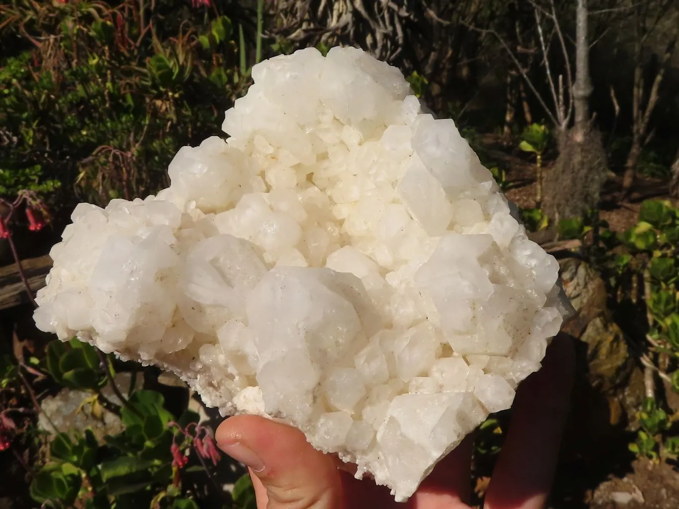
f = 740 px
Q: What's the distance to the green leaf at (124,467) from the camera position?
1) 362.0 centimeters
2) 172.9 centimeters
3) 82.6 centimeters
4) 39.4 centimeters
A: 3)
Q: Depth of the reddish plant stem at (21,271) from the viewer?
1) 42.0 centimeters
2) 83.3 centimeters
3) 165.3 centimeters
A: 2)
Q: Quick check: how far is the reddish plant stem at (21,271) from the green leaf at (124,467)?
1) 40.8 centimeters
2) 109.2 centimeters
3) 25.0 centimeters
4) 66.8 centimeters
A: 3)
